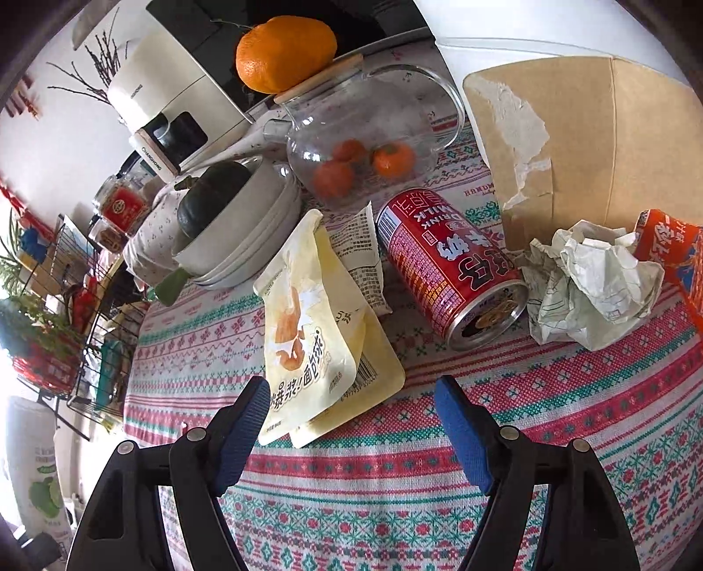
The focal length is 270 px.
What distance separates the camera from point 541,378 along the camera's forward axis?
0.107 meters

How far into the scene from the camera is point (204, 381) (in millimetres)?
224

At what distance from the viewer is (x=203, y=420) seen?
20.2 centimetres

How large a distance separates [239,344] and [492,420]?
0.693 ft

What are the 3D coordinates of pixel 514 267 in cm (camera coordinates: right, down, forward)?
(7.0, -1.8, 10.2)

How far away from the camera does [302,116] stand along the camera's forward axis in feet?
0.585

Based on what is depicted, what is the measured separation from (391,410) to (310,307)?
6.9 cm

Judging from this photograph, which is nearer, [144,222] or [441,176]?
[441,176]

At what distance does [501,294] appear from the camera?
10.1 centimetres

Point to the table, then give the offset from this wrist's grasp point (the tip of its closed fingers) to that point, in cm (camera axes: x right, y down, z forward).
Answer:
(440, 483), offset (4.1, 4.8, -2.2)

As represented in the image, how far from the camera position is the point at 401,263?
13.2 cm

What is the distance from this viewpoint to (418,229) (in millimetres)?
124

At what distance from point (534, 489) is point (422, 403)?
0.253 feet

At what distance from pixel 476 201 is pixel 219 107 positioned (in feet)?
1.328

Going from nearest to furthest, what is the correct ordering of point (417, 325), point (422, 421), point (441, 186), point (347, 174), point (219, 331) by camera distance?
point (422, 421) → point (417, 325) → point (441, 186) → point (347, 174) → point (219, 331)

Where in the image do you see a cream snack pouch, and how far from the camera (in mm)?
(308, 325), 132 mm

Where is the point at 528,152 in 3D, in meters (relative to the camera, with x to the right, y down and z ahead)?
(0.074, -0.066, 0.082)

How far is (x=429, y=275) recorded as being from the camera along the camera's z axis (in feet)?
0.371

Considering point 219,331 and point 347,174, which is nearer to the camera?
point 347,174
